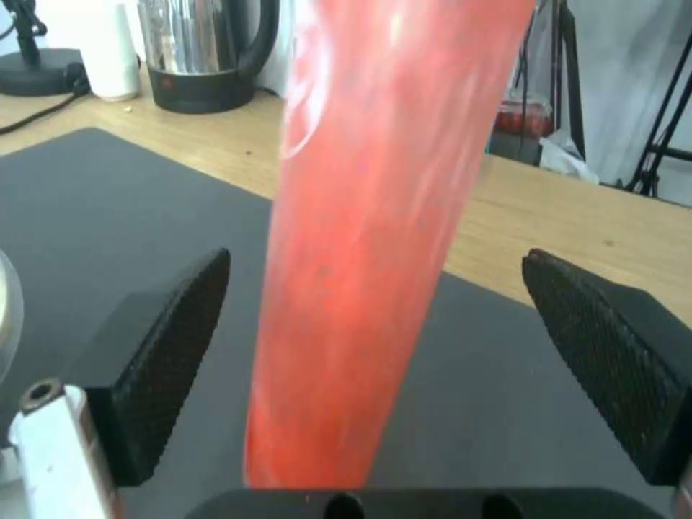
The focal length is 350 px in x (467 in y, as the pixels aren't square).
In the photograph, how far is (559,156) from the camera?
157.9cm

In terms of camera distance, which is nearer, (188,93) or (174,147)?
(174,147)

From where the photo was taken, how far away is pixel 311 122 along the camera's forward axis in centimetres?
10.1

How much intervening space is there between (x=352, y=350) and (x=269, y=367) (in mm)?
35

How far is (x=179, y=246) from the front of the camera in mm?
292

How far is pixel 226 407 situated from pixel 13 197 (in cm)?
30.2

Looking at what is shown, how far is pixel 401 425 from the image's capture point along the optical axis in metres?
0.19

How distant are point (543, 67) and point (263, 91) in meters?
2.17

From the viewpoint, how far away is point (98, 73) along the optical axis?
1.651ft

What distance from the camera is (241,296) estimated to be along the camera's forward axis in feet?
0.84

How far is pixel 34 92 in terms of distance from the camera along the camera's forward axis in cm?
51.9

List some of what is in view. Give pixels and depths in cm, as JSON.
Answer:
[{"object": "cup", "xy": [361, 238], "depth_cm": 10.4}]

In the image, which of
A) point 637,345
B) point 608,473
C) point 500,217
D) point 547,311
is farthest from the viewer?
point 500,217

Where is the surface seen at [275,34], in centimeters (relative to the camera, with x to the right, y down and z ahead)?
(-10.2, -23.8, 49.5)

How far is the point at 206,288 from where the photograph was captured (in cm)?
10.4

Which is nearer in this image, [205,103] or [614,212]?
[614,212]

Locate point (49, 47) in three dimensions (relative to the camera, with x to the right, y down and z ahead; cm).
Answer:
(-54.6, -28.9, 63.5)

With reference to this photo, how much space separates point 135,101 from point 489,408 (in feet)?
1.90
